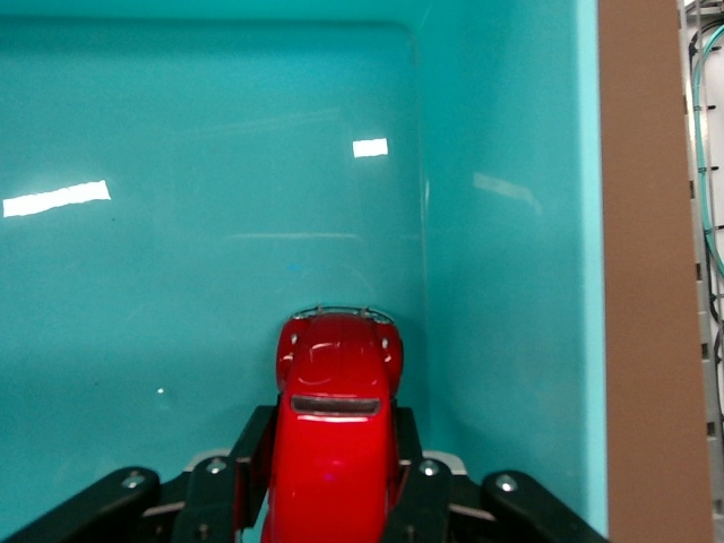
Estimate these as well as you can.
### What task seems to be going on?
Picking up or placing a toy car

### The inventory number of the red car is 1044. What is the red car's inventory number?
1044

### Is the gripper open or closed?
The gripper is closed around an object.

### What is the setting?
It is the inside of a glossy teal plastic bin.

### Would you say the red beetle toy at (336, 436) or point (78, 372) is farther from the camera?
Point (78, 372).

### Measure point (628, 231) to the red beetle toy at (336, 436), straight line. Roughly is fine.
About 168 millimeters.

